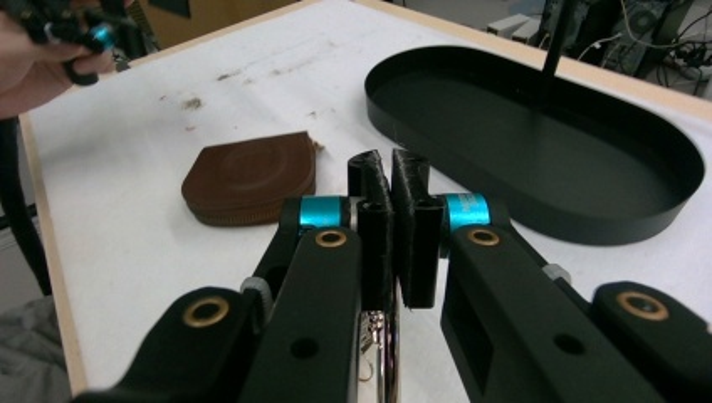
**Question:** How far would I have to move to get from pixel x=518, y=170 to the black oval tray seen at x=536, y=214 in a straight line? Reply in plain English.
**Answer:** Between pixel x=518, y=170 and the black oval tray seen at x=536, y=214, the distance is 64 millimeters.

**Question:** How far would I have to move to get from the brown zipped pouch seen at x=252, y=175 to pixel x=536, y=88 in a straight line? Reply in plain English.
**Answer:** Between the brown zipped pouch seen at x=252, y=175 and pixel x=536, y=88, the distance is 282 millimeters.

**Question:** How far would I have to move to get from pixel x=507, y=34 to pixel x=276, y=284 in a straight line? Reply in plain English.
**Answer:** Between pixel x=507, y=34 and pixel x=276, y=284, the distance is 1852 millimeters.

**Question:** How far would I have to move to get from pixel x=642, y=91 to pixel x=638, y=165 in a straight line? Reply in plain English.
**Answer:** Between pixel x=642, y=91 and pixel x=638, y=165, the distance is 150 millimeters.

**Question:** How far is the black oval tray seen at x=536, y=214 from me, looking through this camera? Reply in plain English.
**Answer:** From where the picture was taken, the black oval tray seen at x=536, y=214 is about 251 millimeters away.

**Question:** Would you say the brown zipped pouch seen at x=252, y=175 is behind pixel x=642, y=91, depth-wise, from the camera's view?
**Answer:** no

